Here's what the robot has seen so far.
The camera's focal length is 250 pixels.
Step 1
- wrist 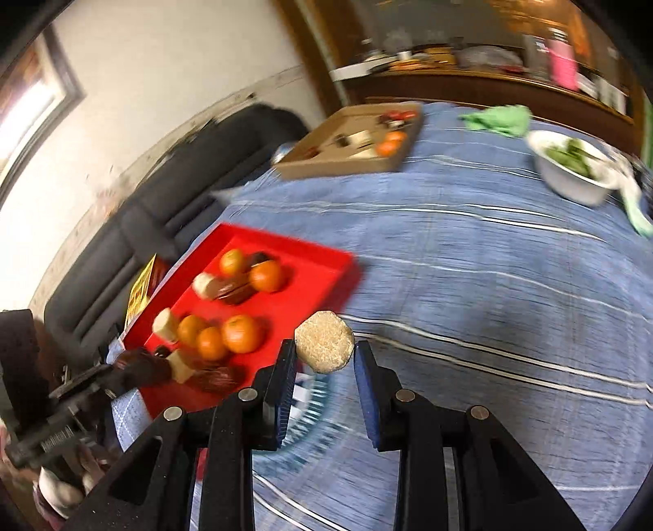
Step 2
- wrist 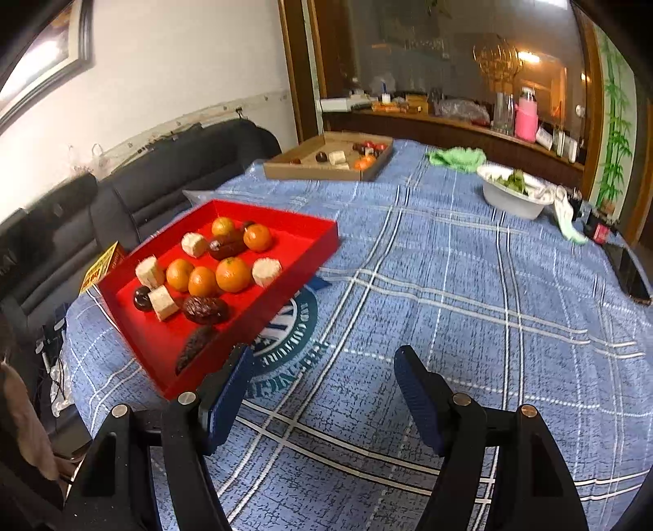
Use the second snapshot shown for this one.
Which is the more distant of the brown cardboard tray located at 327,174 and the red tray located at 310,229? the brown cardboard tray
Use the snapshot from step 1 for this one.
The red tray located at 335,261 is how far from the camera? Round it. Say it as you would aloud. twenty-three centimetres
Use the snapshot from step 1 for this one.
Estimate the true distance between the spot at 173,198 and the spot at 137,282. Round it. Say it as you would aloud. forty-one centimetres
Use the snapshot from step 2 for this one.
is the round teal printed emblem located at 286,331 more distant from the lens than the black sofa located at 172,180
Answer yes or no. no
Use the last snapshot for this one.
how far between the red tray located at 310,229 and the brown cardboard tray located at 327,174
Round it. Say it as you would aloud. seventeen centimetres
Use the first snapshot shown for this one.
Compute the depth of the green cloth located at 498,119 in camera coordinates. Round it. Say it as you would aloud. thirty-one centimetres
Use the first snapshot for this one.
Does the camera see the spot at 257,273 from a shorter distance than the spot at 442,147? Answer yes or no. yes
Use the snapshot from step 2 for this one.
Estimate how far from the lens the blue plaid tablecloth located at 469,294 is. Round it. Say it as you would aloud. twenty-one centimetres
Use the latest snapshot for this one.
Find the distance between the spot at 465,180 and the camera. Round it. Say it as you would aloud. forty-three centimetres
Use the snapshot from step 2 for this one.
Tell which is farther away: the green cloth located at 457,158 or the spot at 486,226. the green cloth located at 457,158
